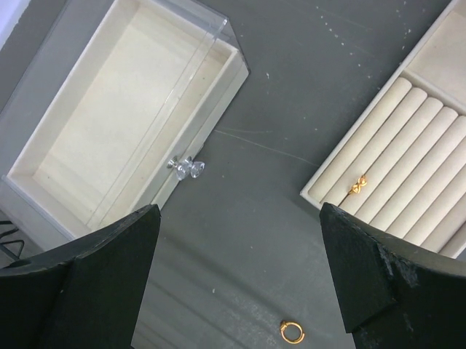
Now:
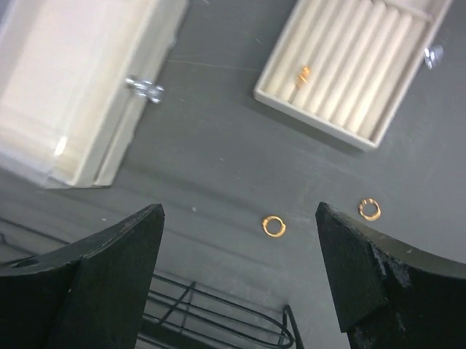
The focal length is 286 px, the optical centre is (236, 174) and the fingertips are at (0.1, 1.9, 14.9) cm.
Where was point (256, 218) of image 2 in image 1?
[275, 319]
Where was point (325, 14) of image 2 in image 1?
[398, 121]
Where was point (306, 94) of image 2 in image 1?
[358, 206]
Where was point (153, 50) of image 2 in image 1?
[203, 126]
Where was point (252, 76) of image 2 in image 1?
[304, 169]
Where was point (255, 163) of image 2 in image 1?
[286, 262]
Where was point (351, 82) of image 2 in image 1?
[413, 202]
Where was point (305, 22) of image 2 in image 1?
[374, 126]
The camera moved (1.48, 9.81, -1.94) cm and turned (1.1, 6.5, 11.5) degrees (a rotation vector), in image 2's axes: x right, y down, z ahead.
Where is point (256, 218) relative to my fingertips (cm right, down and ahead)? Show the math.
Same point in image 1: (275, 319)
Lens distortion: small
Corrected for the turn = (275, 319) rotated by (-1.1, -6.5, -11.5) degrees = (271, 316)
Parallax in y = 316 - 218 = 98 px
Pixels from centre = 316 - 174 = 142 px
Depth = (focal length * move down - pixels from centre * move ahead) / parallax = (286 * 9.81 - 142 * (-1.94)) / 98 = (2805.66 - (-275.48)) / 98 = 3081.14 / 98 = 31.4 cm
Right of the camera = (x - centre x) * depth / focal length = (256 - 236) * 31.4 / 286 = 2.2 cm
Down from the camera = (y - centre y) * depth / focal length = (218 - 174) * 31.4 / 286 = 4.8 cm
Offset = (right, down, depth) - fingertips = (2.2, 4.8, 31.4) - (0.1, 1.9, 14.9) = (2.1, 2.9, 16.5) cm
Between the fingers? no
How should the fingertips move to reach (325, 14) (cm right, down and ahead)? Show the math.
Same point in image 1: (398, 121)
Lens distortion: small
Corrected for the turn = (398, 121) rotated by (-1.1, -6.5, -11.5) degrees = (345, 103)
Parallax in y = 103 - 14 = 89 px
Pixels from centre = 103 - 174 = -71 px
Depth = (focal length * move down - pixels from centre * move ahead) / parallax = (286 * 9.81 - (-71) * (-1.94)) / 89 = (2805.66 - 137.74) / 89 = 2667.92 / 89 = 30.0 cm
Right of the camera ~ 9.4 cm
Down from the camera ~ -17.1 cm
Offset = (right, down, depth) - fingertips = (9.4, -17.1, 30.0) - (0.1, 1.9, 14.9) = (9.3, -19.0, 15.1) cm
Between the fingers? no
